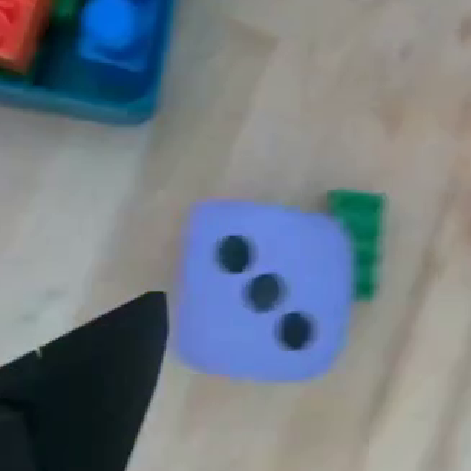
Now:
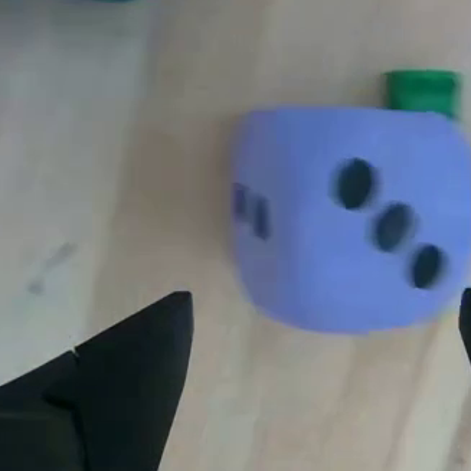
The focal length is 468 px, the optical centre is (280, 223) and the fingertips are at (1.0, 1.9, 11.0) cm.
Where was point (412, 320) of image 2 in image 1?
[287, 377]
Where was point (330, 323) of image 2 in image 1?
[217, 367]
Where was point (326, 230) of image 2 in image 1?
[209, 288]
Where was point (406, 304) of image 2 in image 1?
[279, 361]
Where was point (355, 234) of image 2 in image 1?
[231, 293]
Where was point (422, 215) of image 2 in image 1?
[291, 285]
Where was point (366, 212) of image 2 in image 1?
[242, 277]
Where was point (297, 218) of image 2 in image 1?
[187, 273]
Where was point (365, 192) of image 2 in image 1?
[245, 262]
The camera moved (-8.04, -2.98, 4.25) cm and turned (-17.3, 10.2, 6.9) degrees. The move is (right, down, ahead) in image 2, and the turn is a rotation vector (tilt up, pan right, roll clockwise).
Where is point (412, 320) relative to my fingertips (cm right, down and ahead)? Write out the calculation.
Match in image 1: (287, 377)
Lens distortion: small
Without the rotation = (287, 377) rotated by (17.3, -10.2, -6.9) degrees = (214, 234)
Disparity in x = 214 − 412 = -198 px
Pixels from centre = 214 − 280 = -66 px
Depth = (focal length × move right − pixels from centre × move ahead) ÷ disparity = (468 × (-8.04) − (-66) × 4.25) ÷ (-198) = (-3762.72 − (-280.5)) ÷ (-198) = -3482.22 ÷ (-198) = 17.6 cm
Right of the camera = (x − centre x) × depth ÷ focal length = (412 − 280) × 17.6 ÷ 468 = 5.0 cm
Down from the camera = (y − centre y) × depth ÷ focal length = (320 − 223) × 17.6 ÷ 468 = 3.6 cm
From the fingertips = (right, down, depth) − fingertips = (5.0, 3.6, 17.6) − (1.0, 1.9, 11.0) = (4.0, 1.7, 6.6) cm
Between the fingers? no
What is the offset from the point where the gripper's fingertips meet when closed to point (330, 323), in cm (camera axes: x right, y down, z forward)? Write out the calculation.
Match in image 1: (217, 367)
Lens distortion: small
Without the rotation = (217, 367) rotated by (17.3, -10.2, -6.9) degrees = (143, 235)
Disparity in x = 143 − 330 = -187 px
Pixels from centre = 143 − 280 = -137 px
Depth = (focal length × move right − pixels from centre × move ahead) ÷ disparity = (468 × (-8.04) − (-137) × 4.25) ÷ (-187) = (-3762.72 − (-582.25)) ÷ (-187) = -3180.47 ÷ (-187) = 17.0 cm
Right of the camera = (x − centre x) × depth ÷ focal length = (330 − 280) × 17.0 ÷ 468 = 1.8 cm
Down from the camera = (y − centre y) × depth ÷ focal length = (323 − 223) × 17.0 ÷ 468 = 3.6 cm
From the fingertips = (right, down, depth) − fingertips = (1.8, 3.6, 17.0) − (1.0, 1.9, 11.0) = (0.8, 1.7, 6.0) cm
Between the fingers? no
